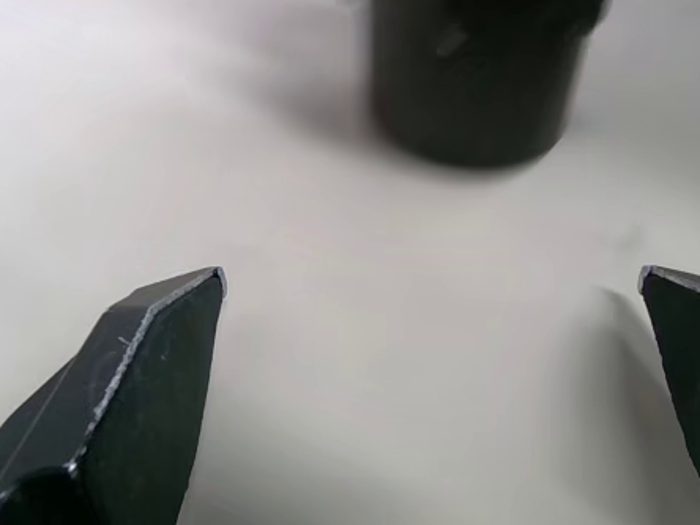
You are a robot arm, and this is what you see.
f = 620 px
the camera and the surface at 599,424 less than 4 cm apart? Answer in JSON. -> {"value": false}
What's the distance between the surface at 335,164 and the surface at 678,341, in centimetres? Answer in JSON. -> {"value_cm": 7.8}
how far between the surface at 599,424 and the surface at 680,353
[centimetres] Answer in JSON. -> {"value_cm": 1.6}
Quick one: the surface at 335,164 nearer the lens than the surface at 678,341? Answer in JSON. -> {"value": false}
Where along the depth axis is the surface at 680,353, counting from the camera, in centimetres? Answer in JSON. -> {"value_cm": 8.9}
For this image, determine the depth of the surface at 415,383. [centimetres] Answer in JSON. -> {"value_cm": 10.1}
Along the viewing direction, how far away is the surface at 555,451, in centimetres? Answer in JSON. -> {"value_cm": 9.2}
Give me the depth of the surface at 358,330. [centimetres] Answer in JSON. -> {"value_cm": 10.8}
